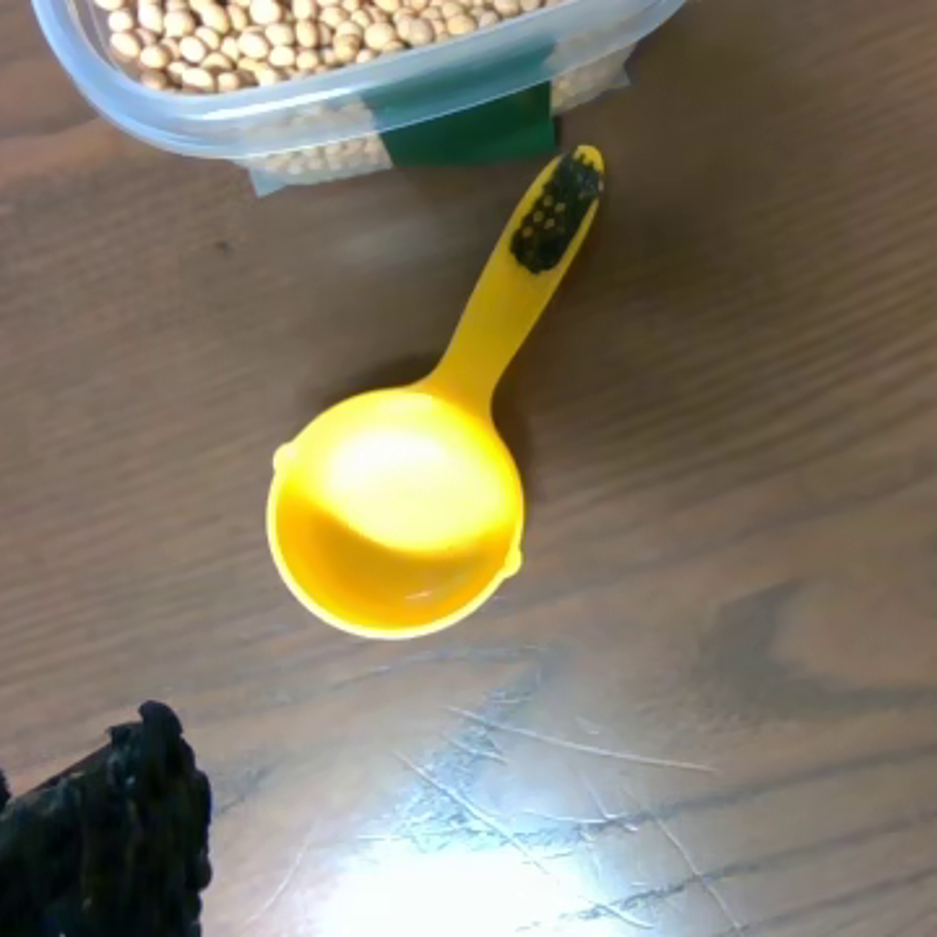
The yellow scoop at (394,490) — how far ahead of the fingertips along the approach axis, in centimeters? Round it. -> I'd say 13 cm.
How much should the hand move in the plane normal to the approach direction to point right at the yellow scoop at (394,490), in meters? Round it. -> Move the gripper 0.05 m to the left and 0.03 m down.
